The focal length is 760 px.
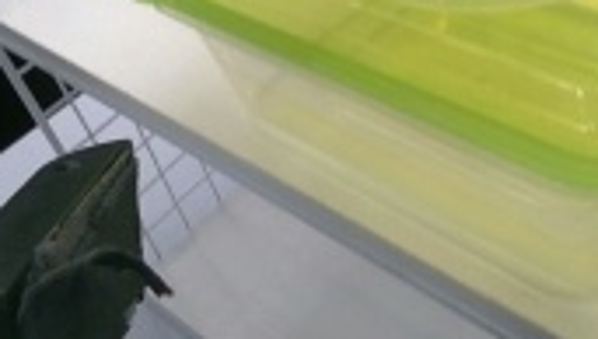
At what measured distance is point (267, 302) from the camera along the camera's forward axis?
40.9 centimetres

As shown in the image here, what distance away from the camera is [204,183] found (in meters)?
0.502

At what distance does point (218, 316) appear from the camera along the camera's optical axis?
41.0cm

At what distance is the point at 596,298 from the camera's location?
0.512 ft

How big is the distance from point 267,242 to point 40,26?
192 mm

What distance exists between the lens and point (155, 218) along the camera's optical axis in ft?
1.610

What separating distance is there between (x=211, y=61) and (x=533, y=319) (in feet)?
0.449

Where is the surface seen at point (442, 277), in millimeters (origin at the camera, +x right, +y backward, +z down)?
(33, -172, 25)

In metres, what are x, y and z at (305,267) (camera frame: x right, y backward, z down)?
(0.004, -0.419, 0.053)

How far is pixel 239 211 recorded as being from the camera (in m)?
0.460

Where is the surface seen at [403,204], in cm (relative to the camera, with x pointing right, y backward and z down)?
(2.6, -18.6, 0.8)

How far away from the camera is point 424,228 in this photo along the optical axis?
180 millimetres

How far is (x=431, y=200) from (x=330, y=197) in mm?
26

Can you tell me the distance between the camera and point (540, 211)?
166 millimetres

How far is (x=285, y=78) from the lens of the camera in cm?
20.7

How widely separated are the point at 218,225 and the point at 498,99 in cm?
33.4

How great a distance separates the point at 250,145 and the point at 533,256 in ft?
0.282
